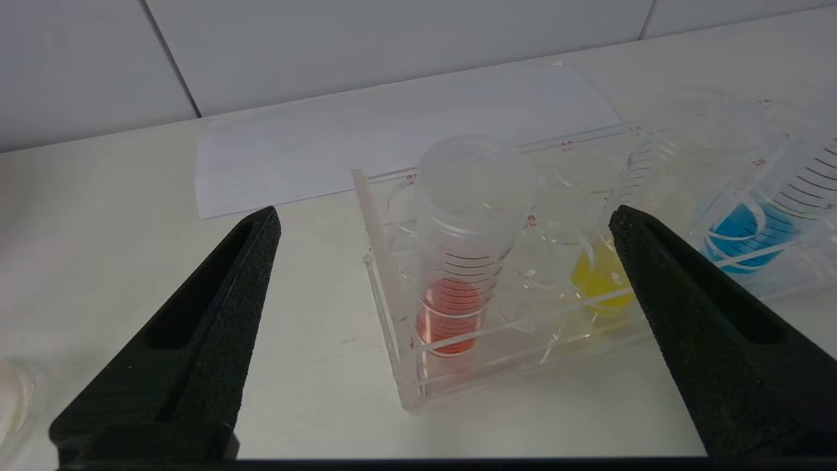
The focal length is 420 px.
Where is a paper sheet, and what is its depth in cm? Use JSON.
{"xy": [280, 154], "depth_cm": 29.5}
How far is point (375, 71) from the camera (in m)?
0.348
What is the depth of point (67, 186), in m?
0.286
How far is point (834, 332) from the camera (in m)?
0.212
